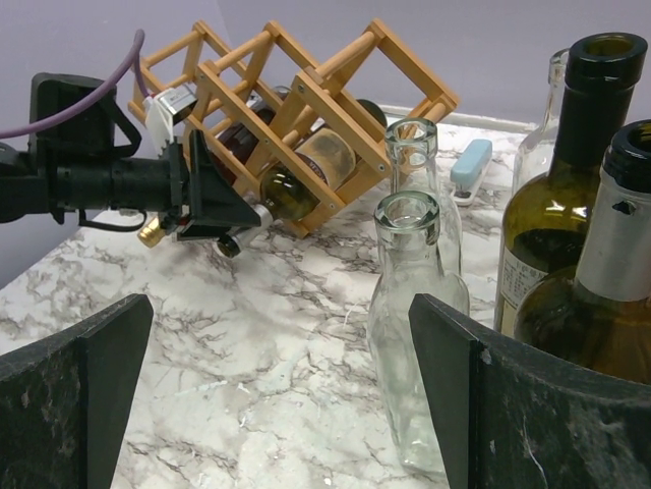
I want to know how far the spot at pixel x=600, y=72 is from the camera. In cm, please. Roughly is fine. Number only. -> 20
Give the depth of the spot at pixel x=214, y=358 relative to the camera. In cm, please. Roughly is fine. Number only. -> 49
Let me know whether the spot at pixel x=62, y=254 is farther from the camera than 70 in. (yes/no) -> no
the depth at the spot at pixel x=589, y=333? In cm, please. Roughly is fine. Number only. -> 20
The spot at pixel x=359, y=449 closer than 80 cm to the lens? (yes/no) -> yes
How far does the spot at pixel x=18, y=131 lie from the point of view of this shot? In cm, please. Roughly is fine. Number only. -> 35
